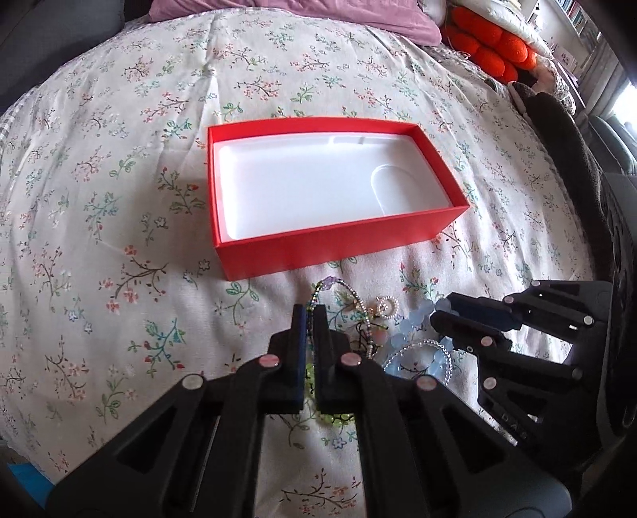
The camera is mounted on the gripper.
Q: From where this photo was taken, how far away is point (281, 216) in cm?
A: The depth at point (281, 216) is 14.8 centimetres.
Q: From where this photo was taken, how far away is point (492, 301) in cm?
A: The depth at point (492, 301) is 12.4 centimetres.
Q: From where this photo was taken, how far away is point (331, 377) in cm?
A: The depth at point (331, 377) is 7.2 centimetres.
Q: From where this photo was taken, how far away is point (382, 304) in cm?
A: The depth at point (382, 304) is 17.6 centimetres.
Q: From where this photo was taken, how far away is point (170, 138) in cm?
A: The depth at point (170, 138) is 19.2 centimetres.
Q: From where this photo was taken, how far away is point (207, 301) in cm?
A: The depth at point (207, 301) is 15.3 centimetres.
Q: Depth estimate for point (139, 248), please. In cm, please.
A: The photo places point (139, 248) at a depth of 15.1 centimetres.
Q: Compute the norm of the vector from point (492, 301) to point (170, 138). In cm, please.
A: The direct distance between point (492, 301) and point (170, 138) works out to 29.8 centimetres.
